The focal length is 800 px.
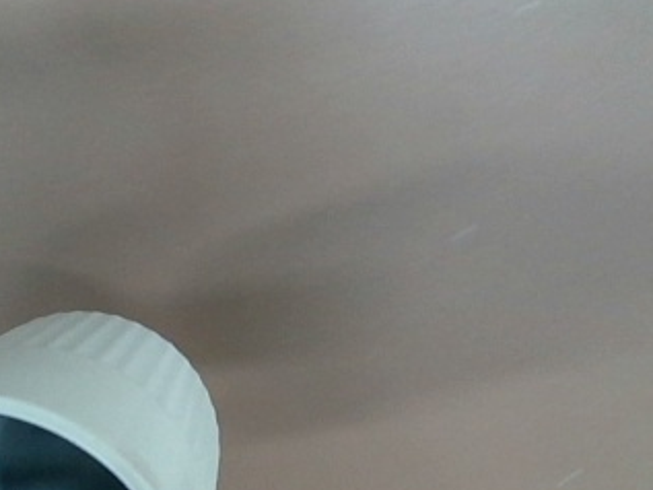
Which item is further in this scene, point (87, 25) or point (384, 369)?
point (384, 369)

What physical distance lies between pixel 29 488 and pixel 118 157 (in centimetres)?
11.2

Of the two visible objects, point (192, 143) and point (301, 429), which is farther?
point (301, 429)

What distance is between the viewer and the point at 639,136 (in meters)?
0.275

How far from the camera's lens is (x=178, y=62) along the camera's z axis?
25.9cm

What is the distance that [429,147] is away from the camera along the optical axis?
272mm

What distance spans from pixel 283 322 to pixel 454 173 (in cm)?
7.9

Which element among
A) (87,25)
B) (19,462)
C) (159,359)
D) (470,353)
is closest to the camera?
(159,359)

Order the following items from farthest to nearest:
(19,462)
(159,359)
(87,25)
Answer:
(87,25) > (19,462) > (159,359)

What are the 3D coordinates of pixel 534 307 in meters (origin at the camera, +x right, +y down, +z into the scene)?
(0.073, 0.022, 0.292)

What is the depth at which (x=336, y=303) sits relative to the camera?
0.288 m

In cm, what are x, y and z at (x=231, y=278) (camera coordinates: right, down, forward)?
(-3.4, 1.2, 28.3)

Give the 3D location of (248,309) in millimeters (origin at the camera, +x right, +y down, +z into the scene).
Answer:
(-29, 23, 287)

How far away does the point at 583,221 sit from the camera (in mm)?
283

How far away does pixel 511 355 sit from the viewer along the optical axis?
297 millimetres

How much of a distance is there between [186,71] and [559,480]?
0.208 m

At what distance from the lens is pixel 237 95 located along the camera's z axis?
0.864 feet

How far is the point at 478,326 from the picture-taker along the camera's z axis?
293 mm

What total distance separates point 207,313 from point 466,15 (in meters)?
0.134

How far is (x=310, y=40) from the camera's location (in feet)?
0.850

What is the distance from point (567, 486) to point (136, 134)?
210mm

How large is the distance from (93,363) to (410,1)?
15.8 centimetres
